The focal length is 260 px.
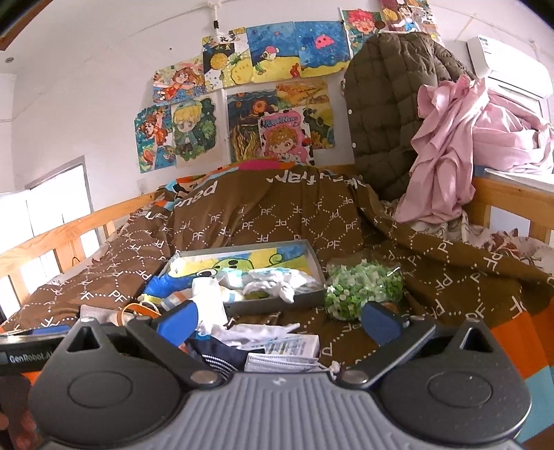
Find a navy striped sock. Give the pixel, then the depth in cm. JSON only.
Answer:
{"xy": [215, 353], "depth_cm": 30.2}

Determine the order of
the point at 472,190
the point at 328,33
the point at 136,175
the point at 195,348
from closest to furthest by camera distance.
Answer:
the point at 195,348
the point at 472,190
the point at 328,33
the point at 136,175

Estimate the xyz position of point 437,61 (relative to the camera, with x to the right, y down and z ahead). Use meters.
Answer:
(0.576, -0.658, 0.636)

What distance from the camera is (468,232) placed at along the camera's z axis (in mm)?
392

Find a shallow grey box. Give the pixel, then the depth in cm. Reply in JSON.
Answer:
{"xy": [277, 305], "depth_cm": 42.6}

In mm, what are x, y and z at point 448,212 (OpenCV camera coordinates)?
(358, -59, 461)

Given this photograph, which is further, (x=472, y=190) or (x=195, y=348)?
(x=472, y=190)

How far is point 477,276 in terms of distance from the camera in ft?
0.932

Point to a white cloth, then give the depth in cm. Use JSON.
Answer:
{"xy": [256, 332], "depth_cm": 33.6}

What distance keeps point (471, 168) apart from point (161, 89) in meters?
1.461

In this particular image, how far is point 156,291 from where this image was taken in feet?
1.618

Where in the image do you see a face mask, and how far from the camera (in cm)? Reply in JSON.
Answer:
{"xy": [280, 363], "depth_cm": 27.1}

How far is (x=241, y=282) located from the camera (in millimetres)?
478

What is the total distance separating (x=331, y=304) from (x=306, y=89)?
1.129 meters

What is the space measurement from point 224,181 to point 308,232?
0.375 meters

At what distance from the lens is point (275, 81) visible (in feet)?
3.685

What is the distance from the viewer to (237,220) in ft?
2.443

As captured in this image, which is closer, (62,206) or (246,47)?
(246,47)

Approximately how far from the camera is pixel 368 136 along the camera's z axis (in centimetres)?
86.5

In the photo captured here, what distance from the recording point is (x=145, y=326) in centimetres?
7.9

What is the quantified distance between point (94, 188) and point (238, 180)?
47.27 inches
